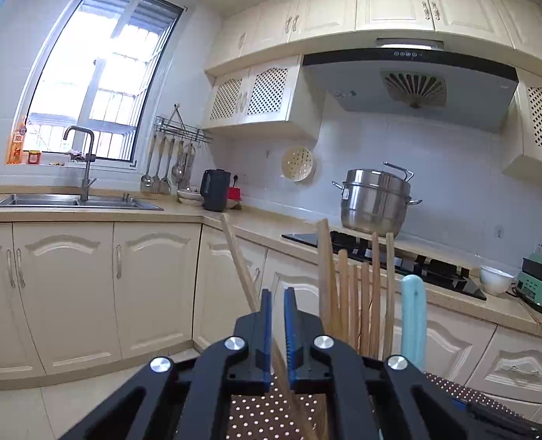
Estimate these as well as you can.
Is there a black hob in view? Reply YES or NO.
Answer:
YES
Measure the straight-line distance from pixel column 256, row 237 to the black kettle at column 215, row 190. Tell me briefly.
Answer:
The distance is about 52.9 centimetres.
Locate the steel steamer pot and estimate the distance from the camera (centimetres).
Answer:
column 376, row 202, 82.9 centimetres
